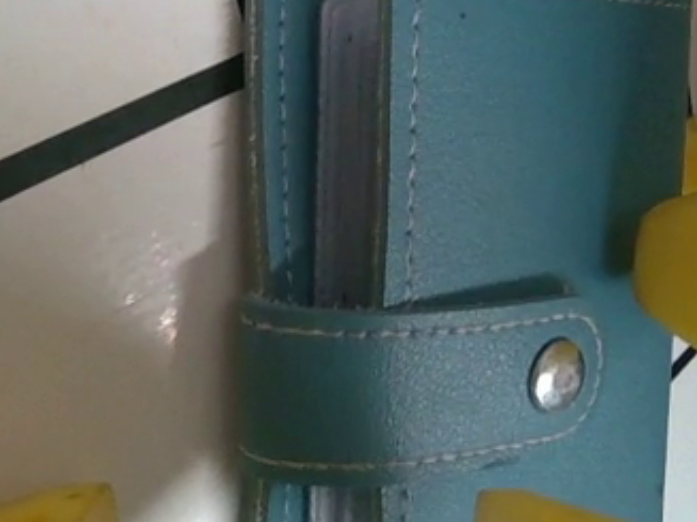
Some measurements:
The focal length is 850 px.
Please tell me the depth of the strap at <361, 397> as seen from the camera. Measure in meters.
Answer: 0.098 meters
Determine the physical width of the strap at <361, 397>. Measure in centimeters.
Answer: 2.1 centimeters
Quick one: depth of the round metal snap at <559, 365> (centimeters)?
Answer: 10.9 centimeters
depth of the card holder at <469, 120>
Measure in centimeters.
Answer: 10.1 centimeters
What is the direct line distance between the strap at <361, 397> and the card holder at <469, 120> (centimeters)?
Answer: 3.5 centimeters
